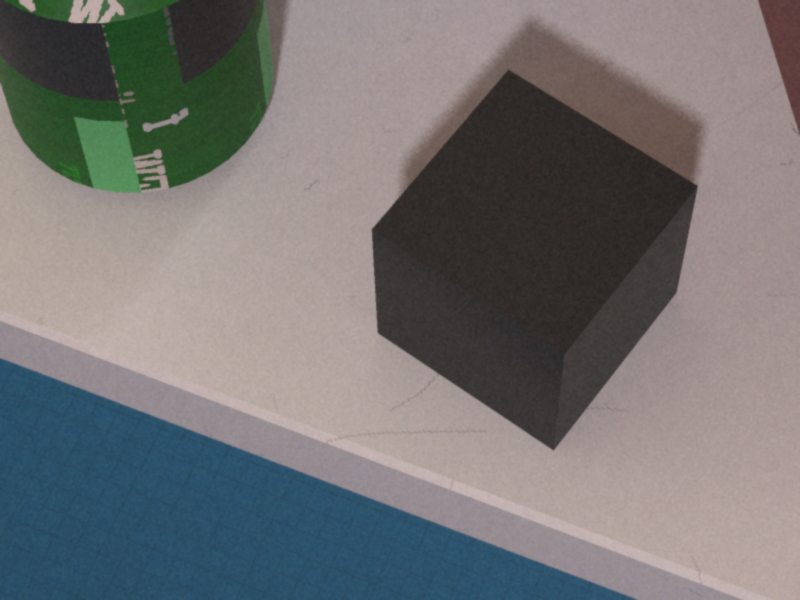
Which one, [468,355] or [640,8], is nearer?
[468,355]

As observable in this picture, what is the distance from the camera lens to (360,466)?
57.5 cm

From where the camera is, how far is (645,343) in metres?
0.58

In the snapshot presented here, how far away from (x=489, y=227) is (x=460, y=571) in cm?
104.3

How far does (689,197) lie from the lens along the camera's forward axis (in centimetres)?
53.6

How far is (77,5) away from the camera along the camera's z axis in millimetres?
524

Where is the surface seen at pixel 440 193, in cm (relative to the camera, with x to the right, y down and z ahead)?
(1.0, -2.5, 53.7)

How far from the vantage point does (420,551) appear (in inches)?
61.54

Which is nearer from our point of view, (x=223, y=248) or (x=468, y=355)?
(x=468, y=355)

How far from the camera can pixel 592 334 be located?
1.740 ft

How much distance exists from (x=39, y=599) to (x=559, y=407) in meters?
1.06

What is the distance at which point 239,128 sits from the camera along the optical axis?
593 millimetres

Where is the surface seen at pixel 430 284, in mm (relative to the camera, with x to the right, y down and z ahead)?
(7, -4, 536)

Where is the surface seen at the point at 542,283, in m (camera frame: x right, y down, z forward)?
(0.033, -0.004, 0.526)

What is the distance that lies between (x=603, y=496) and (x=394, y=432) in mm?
54

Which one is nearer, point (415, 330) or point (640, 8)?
point (415, 330)

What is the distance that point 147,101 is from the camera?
1.827 feet

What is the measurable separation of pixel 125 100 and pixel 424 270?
87 mm

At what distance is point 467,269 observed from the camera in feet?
1.73

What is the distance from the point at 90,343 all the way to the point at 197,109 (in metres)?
0.07

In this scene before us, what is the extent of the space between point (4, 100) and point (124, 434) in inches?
39.60
